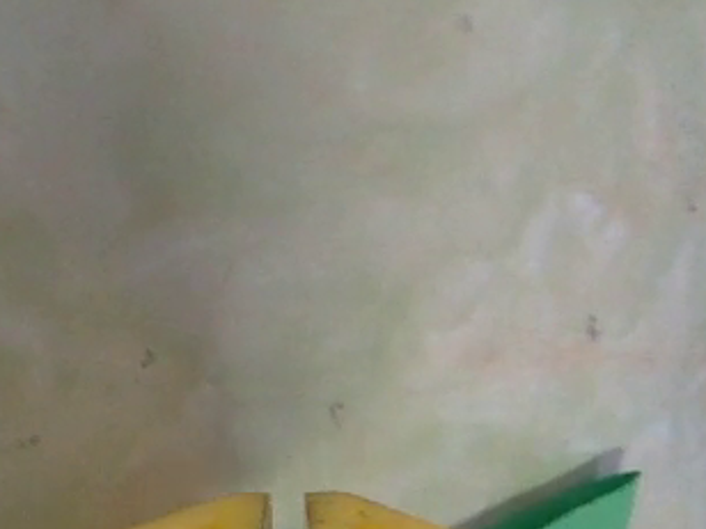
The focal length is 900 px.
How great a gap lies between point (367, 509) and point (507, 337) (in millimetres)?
49

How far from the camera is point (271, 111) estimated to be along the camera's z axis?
0.291 feet

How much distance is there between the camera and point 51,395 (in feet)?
0.266

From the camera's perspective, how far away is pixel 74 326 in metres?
0.081

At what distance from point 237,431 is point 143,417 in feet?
0.041

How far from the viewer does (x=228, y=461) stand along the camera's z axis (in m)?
0.099

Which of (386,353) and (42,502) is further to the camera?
(386,353)

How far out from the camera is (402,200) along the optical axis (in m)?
0.106

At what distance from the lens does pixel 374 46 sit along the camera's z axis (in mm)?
96

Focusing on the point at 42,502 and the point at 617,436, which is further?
the point at 617,436

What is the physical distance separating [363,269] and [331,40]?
27 millimetres

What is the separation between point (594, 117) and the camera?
12.9cm

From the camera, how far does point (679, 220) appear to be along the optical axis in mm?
154

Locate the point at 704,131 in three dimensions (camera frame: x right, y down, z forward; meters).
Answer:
(0.058, -0.022, 0.152)

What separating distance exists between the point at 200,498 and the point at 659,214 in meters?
0.089

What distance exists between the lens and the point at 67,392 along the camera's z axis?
0.082 m

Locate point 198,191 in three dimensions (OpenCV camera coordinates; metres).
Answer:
(-0.015, -0.007, 0.086)

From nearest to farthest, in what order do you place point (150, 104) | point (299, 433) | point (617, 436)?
1. point (150, 104)
2. point (299, 433)
3. point (617, 436)

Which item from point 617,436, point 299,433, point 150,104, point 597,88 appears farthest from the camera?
point 617,436

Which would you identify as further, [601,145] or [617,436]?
[617,436]

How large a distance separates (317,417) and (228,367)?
0.053 ft

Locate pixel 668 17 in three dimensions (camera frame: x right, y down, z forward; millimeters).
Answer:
(46, -37, 134)
